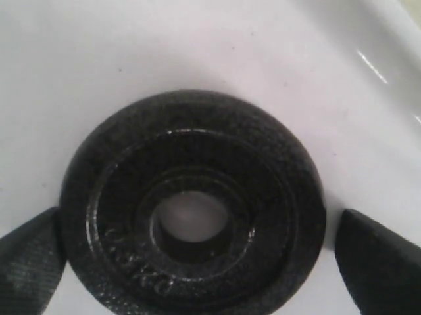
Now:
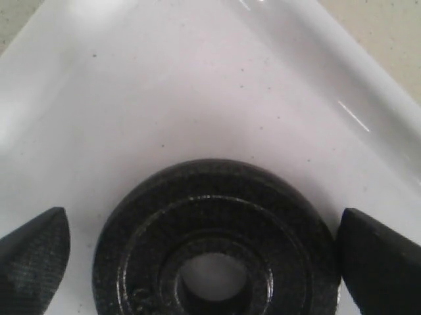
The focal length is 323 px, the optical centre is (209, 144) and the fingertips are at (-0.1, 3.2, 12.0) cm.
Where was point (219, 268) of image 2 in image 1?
[198, 208]
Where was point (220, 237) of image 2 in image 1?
[200, 175]
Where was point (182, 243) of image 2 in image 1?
[158, 180]
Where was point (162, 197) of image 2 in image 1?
[137, 129]
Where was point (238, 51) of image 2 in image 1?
out of view
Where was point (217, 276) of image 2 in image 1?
[195, 216]
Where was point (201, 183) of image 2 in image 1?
[181, 115]
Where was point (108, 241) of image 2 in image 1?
[75, 179]
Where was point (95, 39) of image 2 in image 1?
out of view
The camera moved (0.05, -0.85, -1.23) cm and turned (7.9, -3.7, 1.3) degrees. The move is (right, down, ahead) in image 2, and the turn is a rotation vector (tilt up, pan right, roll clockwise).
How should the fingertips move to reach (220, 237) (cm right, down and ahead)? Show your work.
Same point in image 1: (200, 175)
Lens distortion: small
With the camera's turn undone = (200, 175) rotated by (-7.9, 3.7, -1.3) degrees = (222, 221)
Disparity in y = 221 − 237 = -16 px
Pixels from centre = 221 − 144 = 77 px
Depth = (focal length × move down − pixels from centre × move ahead) / disparity = (323 × (-0.85) − 77 × (-1.23)) / (-16) = (-274.55 − (-94.71)) / (-16) = -179.84 / (-16) = 11.2 cm
Right of the camera = (x − centre x) × depth / focal length = (220 − 209) × 11.2 / 323 = 0.4 cm
Down from the camera = (y − centre y) × depth / focal length = (237 − 144) × 11.2 / 323 = 3.2 cm
From the fingertips = (right, down, depth) − fingertips = (0.4, 3.2, 11.2) − (-0.1, 3.2, 12.0) = (0.5, 0.0, -0.8) cm
Between the fingers? yes
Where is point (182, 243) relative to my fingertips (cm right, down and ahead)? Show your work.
Same point in image 1: (158, 180)
Lens distortion: small
With the camera's turn undone = (158, 180) rotated by (-7.9, 3.7, -1.3) degrees = (180, 227)
Disparity in y = 227 − 243 = -16 px
Pixels from centre = 227 − 144 = 83 px
Depth = (focal length × move down − pixels from centre × move ahead) / disparity = (323 × (-0.85) − 83 × (-1.23)) / (-16) = (-274.55 − (-102.09)) / (-16) = -172.46 / (-16) = 10.8 cm
Right of the camera = (x − centre x) × depth / focal length = (182 − 209) × 10.8 / 323 = -0.9 cm
Down from the camera = (y − centre y) × depth / focal length = (243 − 144) × 10.8 / 323 = 3.3 cm
From the fingertips = (right, down, depth) − fingertips = (-0.9, 3.3, 10.8) − (-0.1, 3.2, 12.0) = (-0.8, 0.1, -1.2) cm
Between the fingers? yes
